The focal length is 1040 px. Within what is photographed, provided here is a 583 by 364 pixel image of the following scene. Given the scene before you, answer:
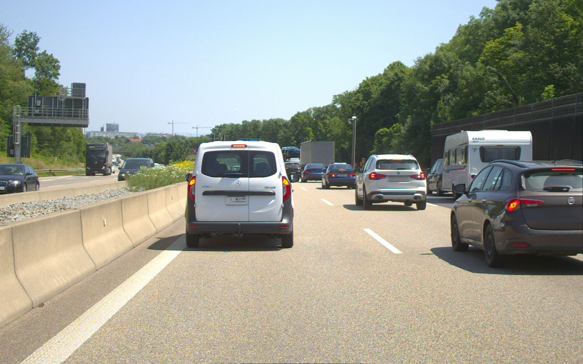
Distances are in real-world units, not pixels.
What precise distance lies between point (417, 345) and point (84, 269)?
211 inches

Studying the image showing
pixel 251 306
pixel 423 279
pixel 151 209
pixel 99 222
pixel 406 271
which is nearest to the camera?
pixel 251 306

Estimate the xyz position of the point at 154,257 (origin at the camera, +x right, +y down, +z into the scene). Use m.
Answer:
(-1.96, 1.15, 15.06)

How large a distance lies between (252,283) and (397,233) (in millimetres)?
8465

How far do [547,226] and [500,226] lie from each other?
112cm

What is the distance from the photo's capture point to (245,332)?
8805 mm

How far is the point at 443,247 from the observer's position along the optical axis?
17046 millimetres

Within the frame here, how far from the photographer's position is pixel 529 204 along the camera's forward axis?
13.9 meters

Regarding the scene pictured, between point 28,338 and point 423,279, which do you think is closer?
point 28,338

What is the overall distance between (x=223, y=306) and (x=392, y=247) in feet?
23.3

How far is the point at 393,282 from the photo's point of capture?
40.4ft

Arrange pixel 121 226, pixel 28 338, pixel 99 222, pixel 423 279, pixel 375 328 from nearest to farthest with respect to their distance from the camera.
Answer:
pixel 28 338
pixel 375 328
pixel 423 279
pixel 99 222
pixel 121 226

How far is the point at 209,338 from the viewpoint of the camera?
844 centimetres

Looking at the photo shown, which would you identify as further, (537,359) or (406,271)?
(406,271)

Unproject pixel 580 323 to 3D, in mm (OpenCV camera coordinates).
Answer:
(2619, 1299, 9383)

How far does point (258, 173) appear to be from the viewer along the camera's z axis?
16.2 m

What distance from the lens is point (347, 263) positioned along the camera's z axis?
14.6 meters

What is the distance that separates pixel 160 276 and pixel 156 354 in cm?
514

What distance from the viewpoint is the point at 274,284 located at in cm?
1210

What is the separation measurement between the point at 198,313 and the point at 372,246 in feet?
24.9

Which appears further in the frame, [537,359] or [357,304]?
[357,304]

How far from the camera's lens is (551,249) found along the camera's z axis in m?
12.8

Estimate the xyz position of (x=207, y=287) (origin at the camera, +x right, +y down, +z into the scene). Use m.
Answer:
(-0.93, 1.23, 11.79)
